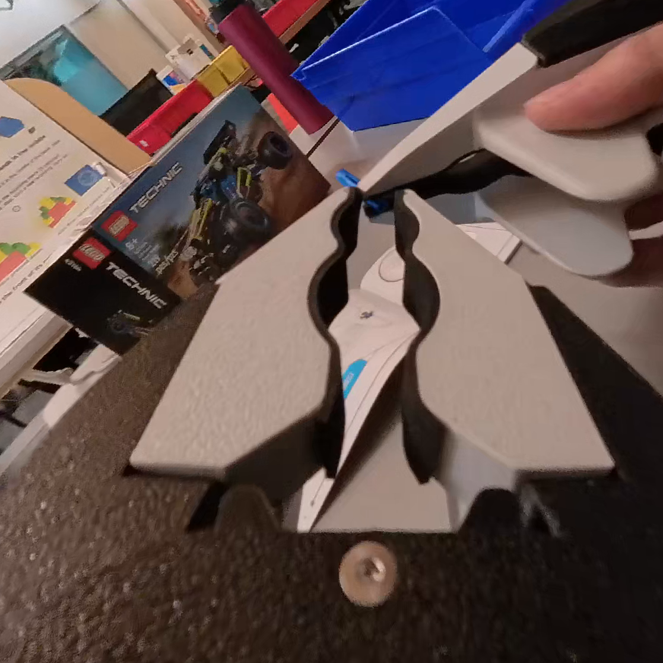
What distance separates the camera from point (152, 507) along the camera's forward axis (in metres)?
0.067

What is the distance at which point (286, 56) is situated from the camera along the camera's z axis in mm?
646

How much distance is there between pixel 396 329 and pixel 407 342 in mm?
15

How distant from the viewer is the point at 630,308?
0.194 m

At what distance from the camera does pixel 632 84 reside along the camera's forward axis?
104mm

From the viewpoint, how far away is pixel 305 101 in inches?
26.61

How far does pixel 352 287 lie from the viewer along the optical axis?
355 mm

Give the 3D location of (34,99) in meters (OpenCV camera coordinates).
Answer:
(-0.317, -0.256, 0.508)

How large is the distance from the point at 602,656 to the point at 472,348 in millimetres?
43

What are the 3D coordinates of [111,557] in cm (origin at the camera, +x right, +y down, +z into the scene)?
(-2.4, 2.4, 6.3)

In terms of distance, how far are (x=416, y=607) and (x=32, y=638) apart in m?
0.038

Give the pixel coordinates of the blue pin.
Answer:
(347, 177)

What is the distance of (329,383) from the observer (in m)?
0.079

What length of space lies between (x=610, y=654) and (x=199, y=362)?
0.064 metres

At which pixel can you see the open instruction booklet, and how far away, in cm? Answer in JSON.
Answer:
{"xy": [371, 323], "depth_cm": 27.9}

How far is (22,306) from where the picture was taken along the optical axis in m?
0.475
